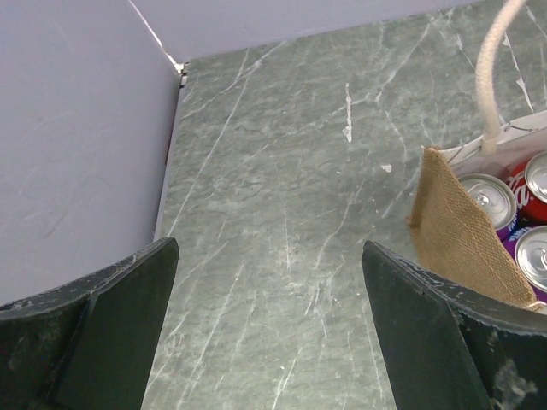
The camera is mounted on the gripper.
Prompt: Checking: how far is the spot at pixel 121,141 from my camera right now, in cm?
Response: 47.2 cm

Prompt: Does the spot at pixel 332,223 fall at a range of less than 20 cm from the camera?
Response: No

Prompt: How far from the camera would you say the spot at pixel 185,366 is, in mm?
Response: 402 mm

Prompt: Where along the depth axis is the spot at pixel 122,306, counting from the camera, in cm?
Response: 10.0 cm

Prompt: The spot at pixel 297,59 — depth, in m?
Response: 0.550 m

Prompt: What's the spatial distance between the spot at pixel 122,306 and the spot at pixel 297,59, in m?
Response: 0.534 m

